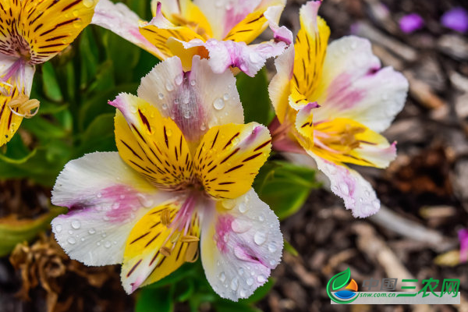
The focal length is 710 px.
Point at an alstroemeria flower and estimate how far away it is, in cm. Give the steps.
Position in the image: (174, 187)
Edges: (148, 283), (207, 61)
Size in pixels = sqrt((207 - 148)^2 + (283 - 61)^2) = 230 px
Real size: about 5.7 cm
Distance from the camera = focal length * real size / size in pixels = 710 * 5.7 / 230 = 17.6 cm
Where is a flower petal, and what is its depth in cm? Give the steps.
Position in the image: (100, 207)
Edges: (79, 260), (118, 157)
Size in pixels = sqrt((118 - 79)^2 + (260 - 157)^2) = 110 px
Real size: about 2.7 cm
Distance from the camera = focal length * real size / size in pixels = 710 * 2.7 / 110 = 17.4 cm
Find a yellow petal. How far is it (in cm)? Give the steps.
Position in the image: (151, 143)
Edges: (117, 97), (182, 183)
Size in pixels = sqrt((182 - 117)^2 + (183 - 97)^2) = 108 px
Real size: about 2.7 cm
Distance from the camera = focal length * real size / size in pixels = 710 * 2.7 / 108 = 17.8 cm
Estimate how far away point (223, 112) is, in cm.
17.5
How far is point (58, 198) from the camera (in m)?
0.173
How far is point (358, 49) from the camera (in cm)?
21.2
